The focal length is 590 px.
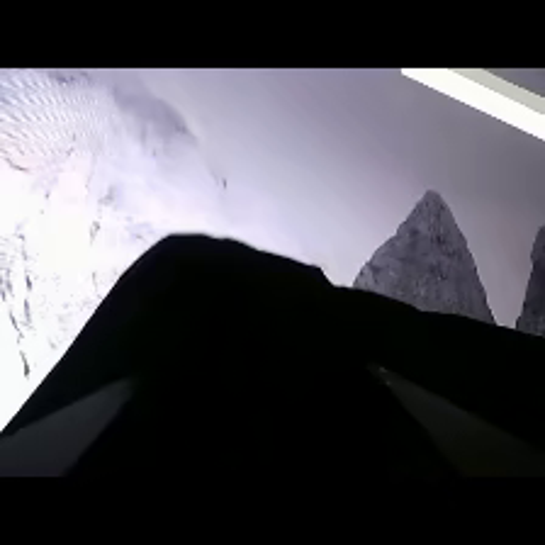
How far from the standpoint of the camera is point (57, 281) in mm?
286

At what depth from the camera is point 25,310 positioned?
276mm

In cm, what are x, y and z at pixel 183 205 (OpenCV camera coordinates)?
(-4.0, -4.3, 32.8)

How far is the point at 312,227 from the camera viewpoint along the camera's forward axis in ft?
1.191

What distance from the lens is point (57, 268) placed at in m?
0.288

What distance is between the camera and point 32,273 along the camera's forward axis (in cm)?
28.2

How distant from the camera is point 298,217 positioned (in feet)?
1.180

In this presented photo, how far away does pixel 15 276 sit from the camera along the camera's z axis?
0.912 ft

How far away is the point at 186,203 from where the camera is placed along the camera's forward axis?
0.329 metres

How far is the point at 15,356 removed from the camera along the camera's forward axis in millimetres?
269
